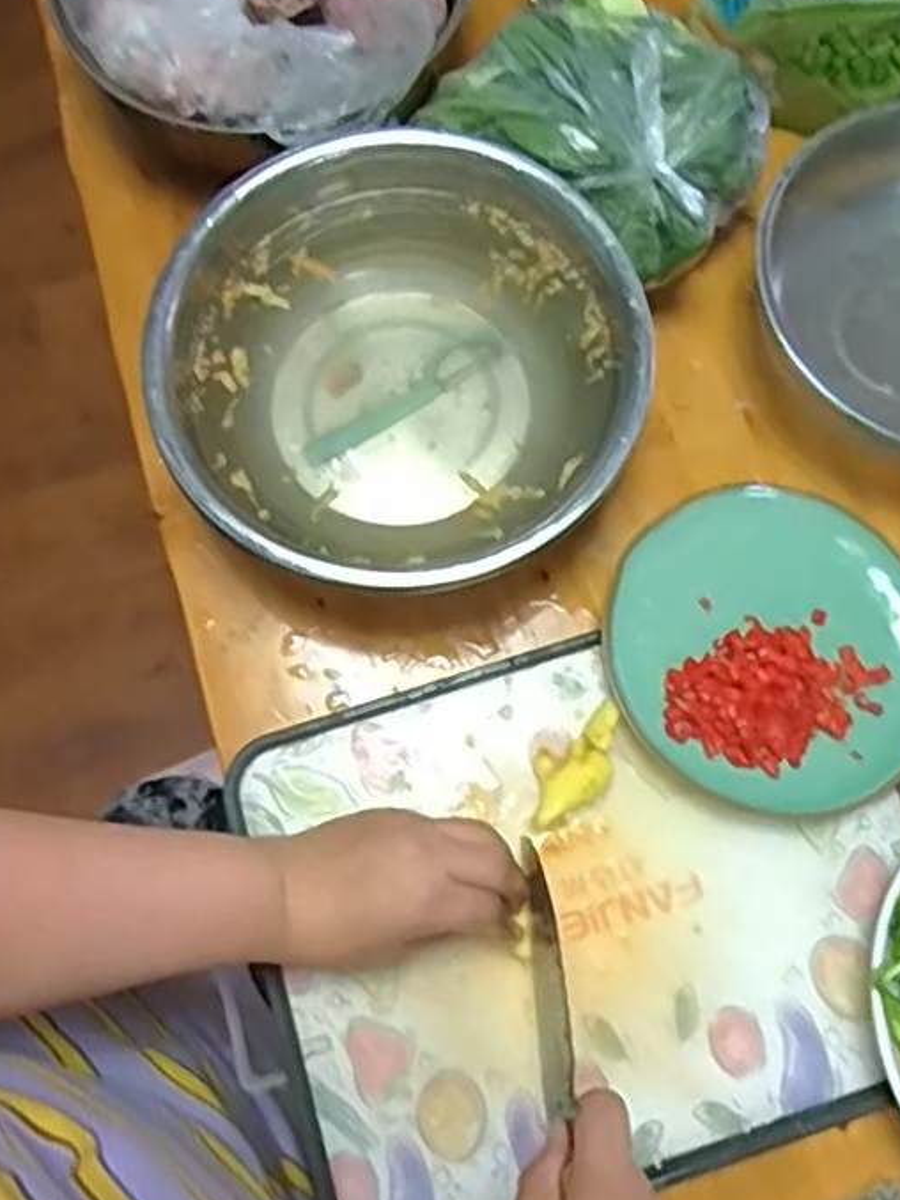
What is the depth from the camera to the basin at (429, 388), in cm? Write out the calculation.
Opposite edges: (142, 356), (656, 356)
Actual size parallel to the image plane ≈ 32.1 cm
Size in the image = 656 − 142 = 514 px
Focal length ≈ 990 px
Depth = focal length × actual size ÷ size in the image = 990 × 32.1 ÷ 514 = 61.8 cm
